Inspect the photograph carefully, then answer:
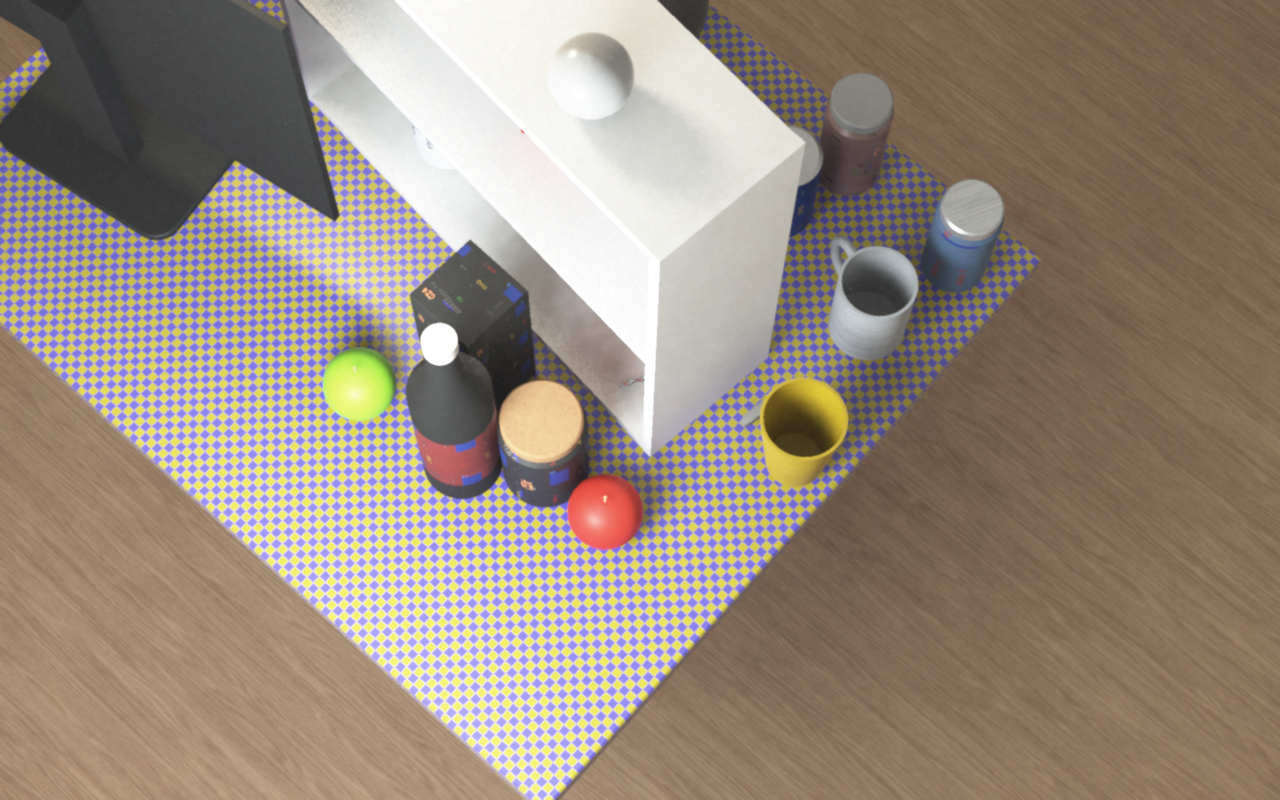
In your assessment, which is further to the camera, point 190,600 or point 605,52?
point 190,600

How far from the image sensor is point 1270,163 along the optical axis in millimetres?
3022

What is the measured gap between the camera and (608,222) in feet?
6.230

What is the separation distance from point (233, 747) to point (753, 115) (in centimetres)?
135.3

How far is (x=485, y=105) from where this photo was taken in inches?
76.35

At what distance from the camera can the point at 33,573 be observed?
2.790 meters

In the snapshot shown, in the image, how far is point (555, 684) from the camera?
1.983 m

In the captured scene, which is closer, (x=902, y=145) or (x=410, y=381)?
(x=410, y=381)

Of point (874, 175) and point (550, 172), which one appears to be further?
point (874, 175)

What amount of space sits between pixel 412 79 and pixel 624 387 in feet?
1.181

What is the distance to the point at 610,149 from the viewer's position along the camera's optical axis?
1.681 meters

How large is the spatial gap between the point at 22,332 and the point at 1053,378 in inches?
55.41

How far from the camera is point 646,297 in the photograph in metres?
1.874

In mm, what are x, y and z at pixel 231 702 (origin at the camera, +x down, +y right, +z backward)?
(383, -517, -2732)

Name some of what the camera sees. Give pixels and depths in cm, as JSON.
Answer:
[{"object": "bottle", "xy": [454, 417], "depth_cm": 186.0}, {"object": "box", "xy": [481, 315], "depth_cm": 189.9}]

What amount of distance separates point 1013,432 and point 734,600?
3.150ft

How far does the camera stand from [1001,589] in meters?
2.796

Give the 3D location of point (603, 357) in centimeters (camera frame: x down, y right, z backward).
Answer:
(-4.1, -3.5, -208.8)
